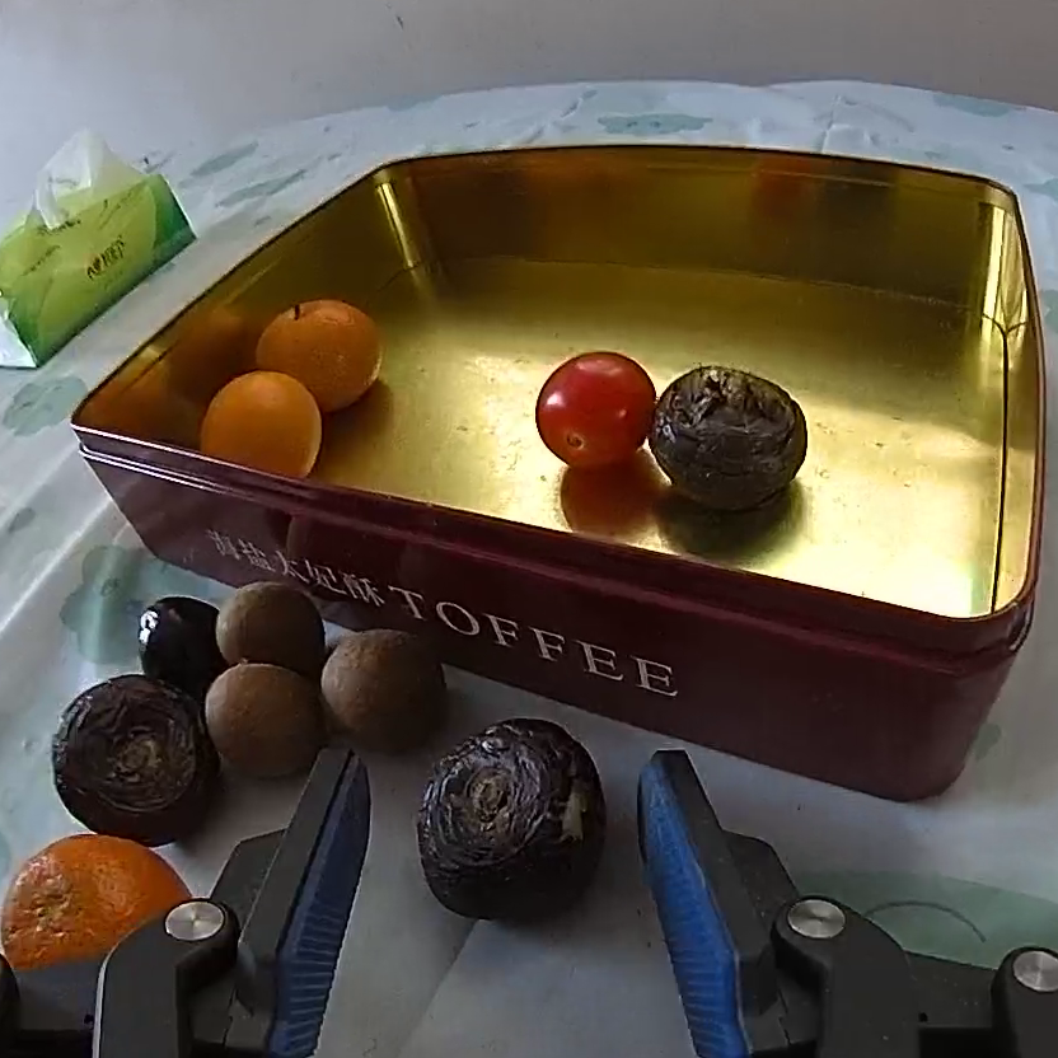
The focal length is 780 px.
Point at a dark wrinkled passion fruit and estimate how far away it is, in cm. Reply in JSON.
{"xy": [515, 805], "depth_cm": 12.0}
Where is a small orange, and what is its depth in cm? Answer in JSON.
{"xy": [261, 420], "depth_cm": 20.9}
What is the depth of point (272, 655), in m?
0.165
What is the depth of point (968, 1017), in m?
0.060
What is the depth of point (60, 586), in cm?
22.6
